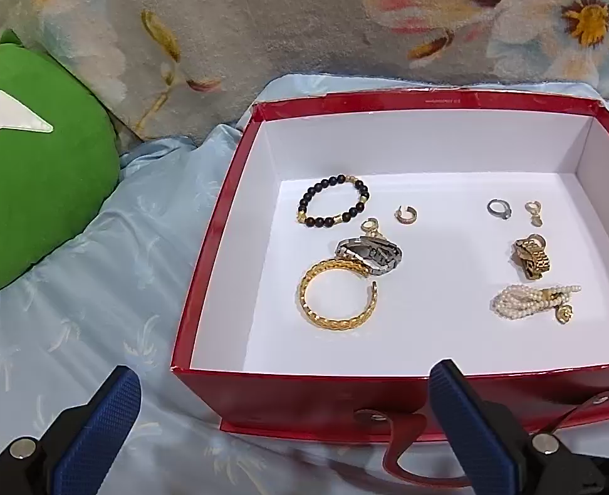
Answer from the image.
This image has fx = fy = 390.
Q1. How far away from the viewer does the surface at [279, 410] sit?
a) 30.0 centimeters b) 48.4 centimeters c) 18.6 centimeters d) 77.9 centimeters
A1. c

Q2. How far away from the viewer does the surface at [290, 17] sit?
a) 34.9 centimeters b) 88.1 centimeters c) 55.4 centimeters d) 21.9 centimeters
A2. a

Q3. How far away from the viewer does the surface at [346, 330] sit?
a) 17.1 centimeters b) 26.4 centimeters
A3. b

